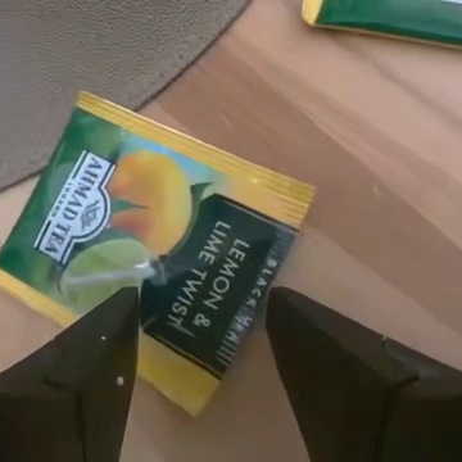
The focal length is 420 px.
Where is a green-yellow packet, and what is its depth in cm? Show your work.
Pixel: (155, 216)
Endpoints: (36, 187), (259, 304)
Apparent span = √((259 - 36)² + (304 - 187)²) = 252 px
True span ≈ 6.8 cm
Depth = focal length × true span / apparent span = 420 × 6.8 / 252 = 11.3 cm
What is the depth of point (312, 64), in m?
0.108
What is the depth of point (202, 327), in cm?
10.2
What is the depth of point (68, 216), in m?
0.112
